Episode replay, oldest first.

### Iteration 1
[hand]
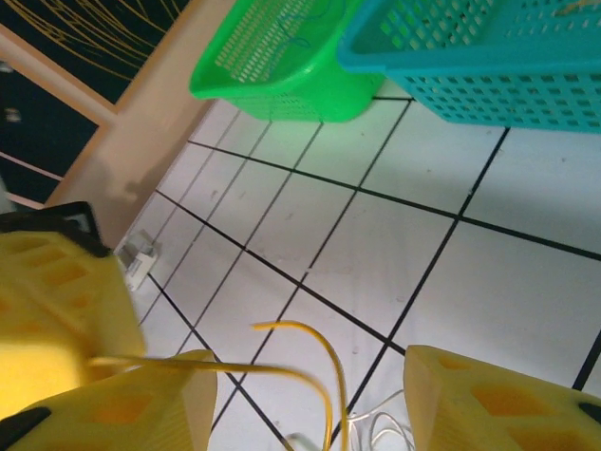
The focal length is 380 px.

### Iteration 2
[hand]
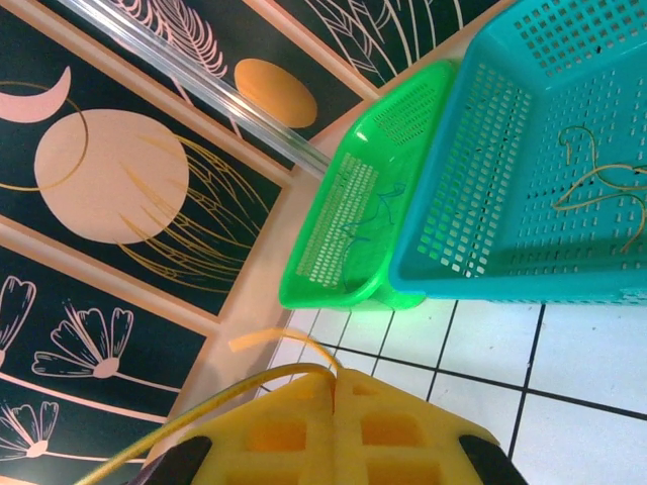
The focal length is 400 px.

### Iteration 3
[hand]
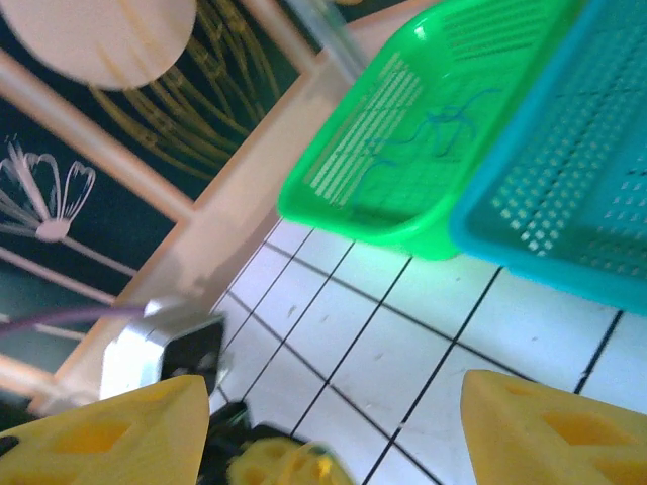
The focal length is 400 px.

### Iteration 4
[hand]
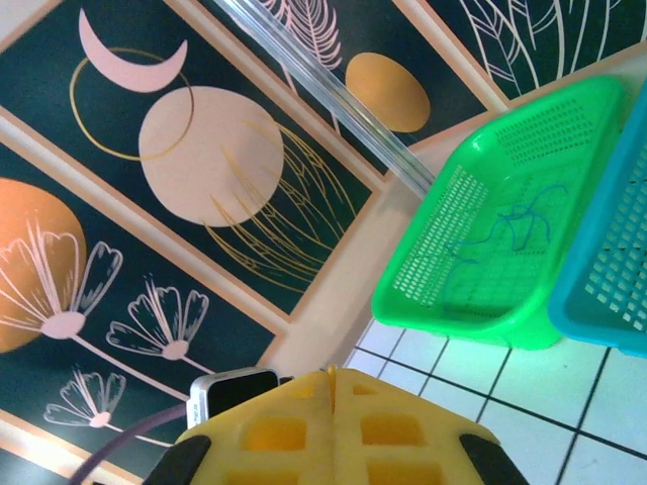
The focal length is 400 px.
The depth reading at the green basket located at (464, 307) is 55.3 cm.
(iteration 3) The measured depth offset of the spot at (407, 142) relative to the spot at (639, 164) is 23.7 cm.
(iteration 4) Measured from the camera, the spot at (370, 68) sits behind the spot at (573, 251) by 36.7 cm.
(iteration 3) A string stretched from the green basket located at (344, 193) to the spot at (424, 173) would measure 11.3 cm.
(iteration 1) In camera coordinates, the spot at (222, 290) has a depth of 39.2 cm.
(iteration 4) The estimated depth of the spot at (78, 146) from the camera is 62.4 cm.
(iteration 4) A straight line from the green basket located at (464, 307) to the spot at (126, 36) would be 68.8 cm long.
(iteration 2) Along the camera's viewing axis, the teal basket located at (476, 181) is 42.2 cm out.
